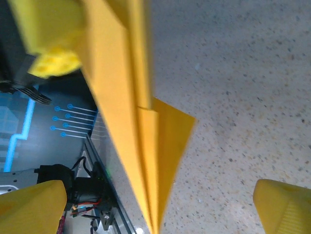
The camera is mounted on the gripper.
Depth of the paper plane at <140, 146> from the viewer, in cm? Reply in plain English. The camera sees the paper plane at <140, 146> at a depth of 11.6cm.
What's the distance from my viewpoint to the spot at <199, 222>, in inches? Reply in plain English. The estimated depth of the spot at <199, 222> from the camera is 8.4in.
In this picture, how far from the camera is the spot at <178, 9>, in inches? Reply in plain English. The distance between the lens and the spot at <178, 9> is 13.7in.
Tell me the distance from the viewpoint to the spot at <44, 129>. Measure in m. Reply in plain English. The camera is separated from the spot at <44, 129> by 0.679m.
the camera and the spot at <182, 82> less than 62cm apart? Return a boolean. True
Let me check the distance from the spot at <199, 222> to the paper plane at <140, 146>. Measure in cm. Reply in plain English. A straight line from the spot at <199, 222> to the paper plane at <140, 146> would be 15.1cm long.
